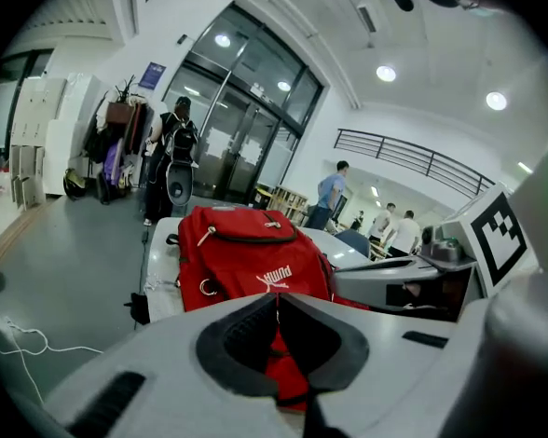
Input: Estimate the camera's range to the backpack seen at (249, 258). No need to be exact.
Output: About 0.3 m
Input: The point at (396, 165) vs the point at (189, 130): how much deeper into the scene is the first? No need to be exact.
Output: About 1.9 m
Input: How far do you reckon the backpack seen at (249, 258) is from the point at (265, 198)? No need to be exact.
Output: About 3.5 m
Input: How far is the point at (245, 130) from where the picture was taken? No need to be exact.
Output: About 2.9 m
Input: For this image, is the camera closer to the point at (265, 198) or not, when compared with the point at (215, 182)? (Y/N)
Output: N
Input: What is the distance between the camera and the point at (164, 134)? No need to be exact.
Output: About 1.0 m
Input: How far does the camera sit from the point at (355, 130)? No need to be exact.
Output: About 3.9 m
